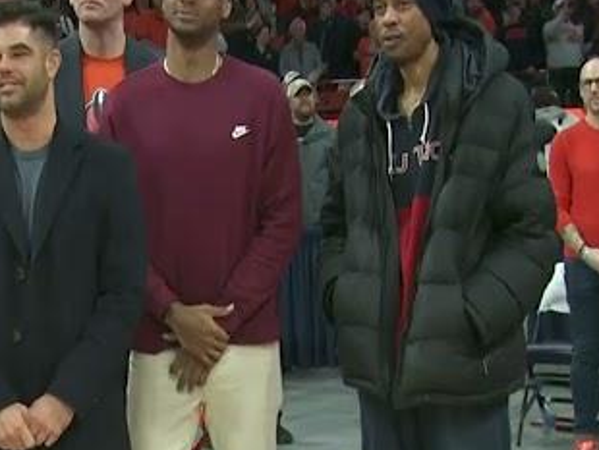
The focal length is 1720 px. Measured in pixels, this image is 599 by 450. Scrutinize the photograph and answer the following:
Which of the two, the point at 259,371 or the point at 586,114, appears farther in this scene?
the point at 586,114

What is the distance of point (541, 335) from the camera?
894cm

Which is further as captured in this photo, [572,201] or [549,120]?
[549,120]

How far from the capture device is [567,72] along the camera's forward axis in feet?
50.3

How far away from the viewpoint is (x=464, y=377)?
442cm

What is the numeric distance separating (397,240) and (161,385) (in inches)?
31.4

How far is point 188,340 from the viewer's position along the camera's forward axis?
4.67 metres

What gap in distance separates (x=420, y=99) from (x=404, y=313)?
57cm

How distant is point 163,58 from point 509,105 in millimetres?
1129

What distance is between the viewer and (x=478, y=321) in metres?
4.42

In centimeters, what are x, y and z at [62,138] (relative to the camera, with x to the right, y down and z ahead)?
(-62, -23, 446)

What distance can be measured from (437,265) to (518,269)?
21cm

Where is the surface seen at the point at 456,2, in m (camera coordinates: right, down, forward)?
(0.43, -0.60, 4.67)

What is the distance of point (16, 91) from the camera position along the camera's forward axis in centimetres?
440

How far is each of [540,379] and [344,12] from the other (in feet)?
25.5

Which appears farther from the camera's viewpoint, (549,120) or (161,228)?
(549,120)

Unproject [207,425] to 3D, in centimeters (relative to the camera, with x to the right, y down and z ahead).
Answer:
(-26, 56, 483)

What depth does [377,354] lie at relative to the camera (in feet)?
14.8

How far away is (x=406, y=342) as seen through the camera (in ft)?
14.6

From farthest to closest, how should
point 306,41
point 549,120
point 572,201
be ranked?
point 306,41 → point 549,120 → point 572,201

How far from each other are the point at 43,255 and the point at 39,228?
70 millimetres

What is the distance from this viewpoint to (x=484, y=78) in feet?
14.7

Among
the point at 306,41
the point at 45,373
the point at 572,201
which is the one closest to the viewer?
the point at 45,373
